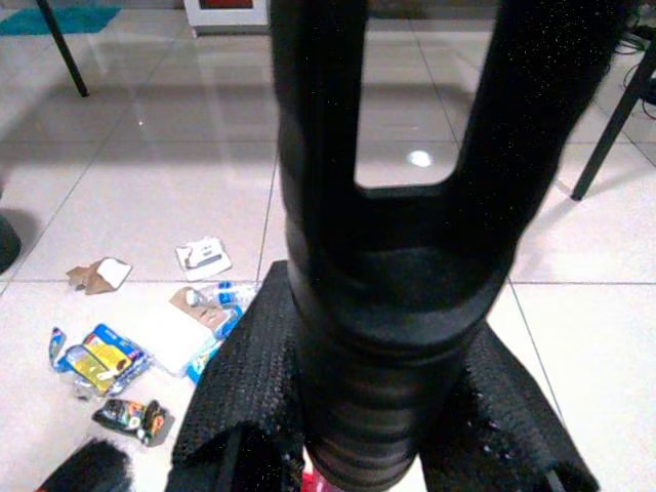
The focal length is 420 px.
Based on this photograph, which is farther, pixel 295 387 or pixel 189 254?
pixel 189 254

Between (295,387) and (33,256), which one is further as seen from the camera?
(33,256)

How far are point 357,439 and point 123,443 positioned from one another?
0.722m

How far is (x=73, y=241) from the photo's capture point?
0.959 metres

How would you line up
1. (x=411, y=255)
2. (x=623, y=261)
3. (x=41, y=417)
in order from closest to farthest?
(x=411, y=255) → (x=41, y=417) → (x=623, y=261)

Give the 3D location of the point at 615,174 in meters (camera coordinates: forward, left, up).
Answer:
(1.073, -0.750, 0.174)

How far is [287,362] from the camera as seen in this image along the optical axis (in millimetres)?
62

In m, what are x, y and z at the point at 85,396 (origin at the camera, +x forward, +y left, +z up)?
(0.699, 0.405, -0.259)

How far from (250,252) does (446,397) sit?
2.860 ft

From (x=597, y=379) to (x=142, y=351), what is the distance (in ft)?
2.606

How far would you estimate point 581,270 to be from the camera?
0.873 meters

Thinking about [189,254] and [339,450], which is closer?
[339,450]

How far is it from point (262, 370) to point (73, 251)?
1040 mm

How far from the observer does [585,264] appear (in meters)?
0.883

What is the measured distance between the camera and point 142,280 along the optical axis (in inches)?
34.38

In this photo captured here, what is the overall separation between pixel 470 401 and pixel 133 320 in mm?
852

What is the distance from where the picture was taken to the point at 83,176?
1.121m

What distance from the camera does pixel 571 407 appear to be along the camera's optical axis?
0.683 metres

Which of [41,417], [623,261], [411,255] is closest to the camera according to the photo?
[411,255]

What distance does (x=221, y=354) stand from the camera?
0.067m

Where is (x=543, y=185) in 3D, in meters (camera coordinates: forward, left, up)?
(0.058, -0.030, 0.008)

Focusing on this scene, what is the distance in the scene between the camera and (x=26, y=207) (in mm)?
1045

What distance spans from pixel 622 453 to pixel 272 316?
795mm
